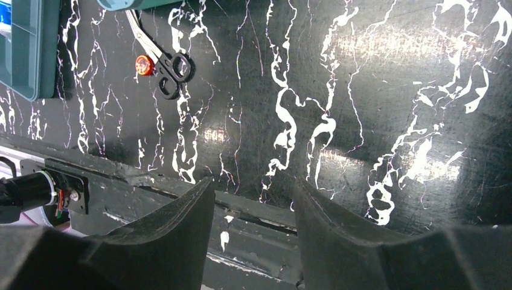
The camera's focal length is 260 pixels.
Question: Splitting the image down the middle, would the right piece hold more or less of the scissors than the left piece?
Answer: less

Question: If an object sitting exactly at the photo's centre swapped places with the scissors, which way would the scissors move, right or left?
Answer: right

